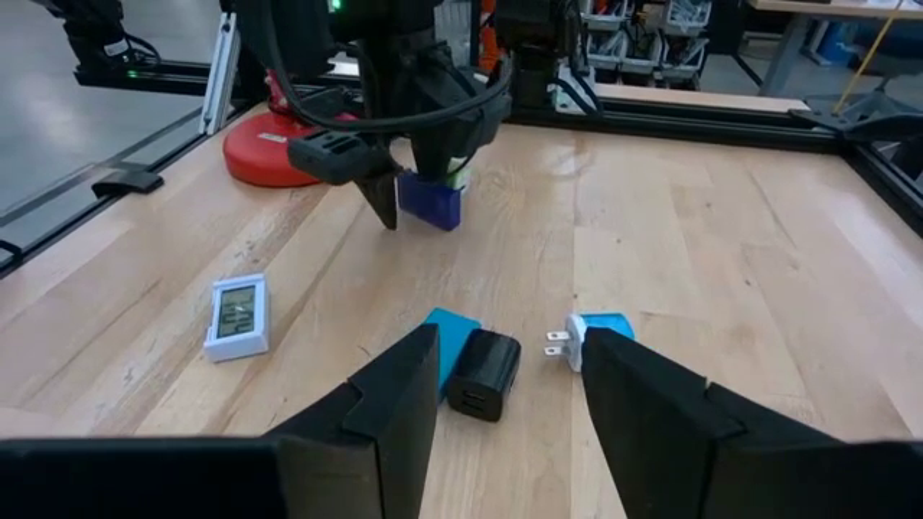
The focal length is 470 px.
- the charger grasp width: 3 centimetres
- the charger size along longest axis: 5 centimetres
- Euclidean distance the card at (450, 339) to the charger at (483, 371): 4 centimetres
